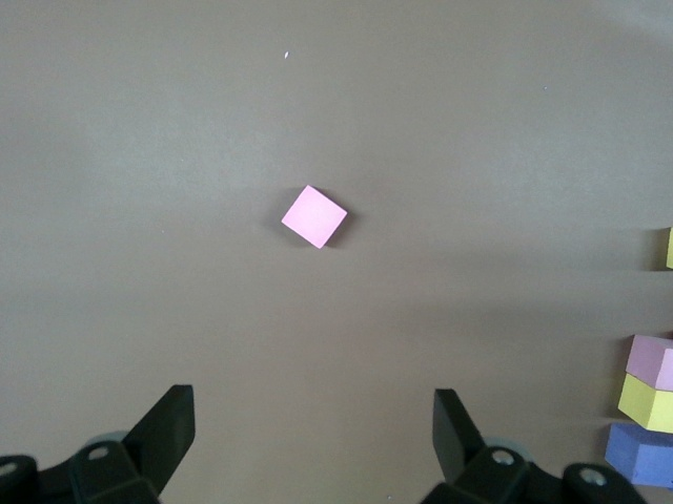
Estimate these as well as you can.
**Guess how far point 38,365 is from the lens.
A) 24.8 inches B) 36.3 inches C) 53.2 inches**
A) 24.8 inches

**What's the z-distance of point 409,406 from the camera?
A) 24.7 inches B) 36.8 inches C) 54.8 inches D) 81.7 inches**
A) 24.7 inches

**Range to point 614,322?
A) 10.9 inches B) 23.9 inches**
B) 23.9 inches

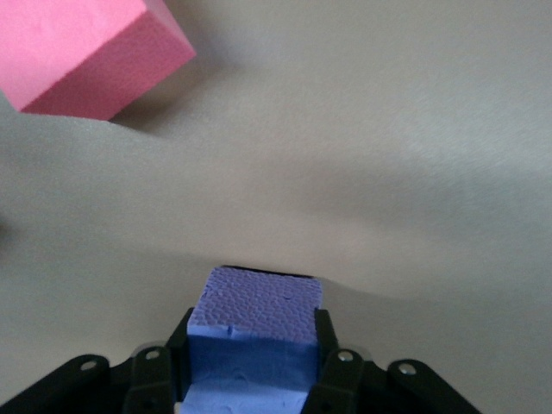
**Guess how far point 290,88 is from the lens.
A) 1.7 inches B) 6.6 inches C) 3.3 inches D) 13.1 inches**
B) 6.6 inches

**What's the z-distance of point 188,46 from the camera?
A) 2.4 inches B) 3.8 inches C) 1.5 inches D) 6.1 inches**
D) 6.1 inches

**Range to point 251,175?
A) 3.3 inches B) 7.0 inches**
B) 7.0 inches

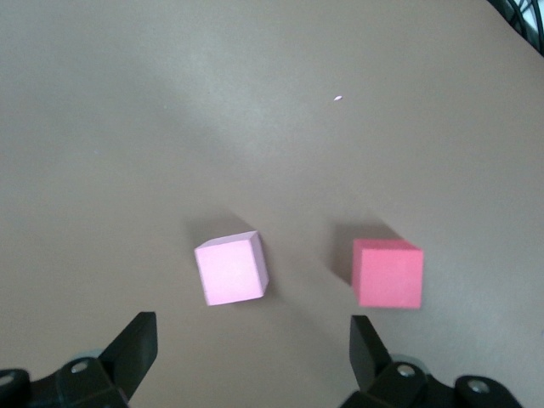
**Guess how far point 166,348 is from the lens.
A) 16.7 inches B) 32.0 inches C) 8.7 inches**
A) 16.7 inches

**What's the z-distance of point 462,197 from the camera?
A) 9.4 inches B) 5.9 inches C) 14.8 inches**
C) 14.8 inches

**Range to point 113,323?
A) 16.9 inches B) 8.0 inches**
A) 16.9 inches

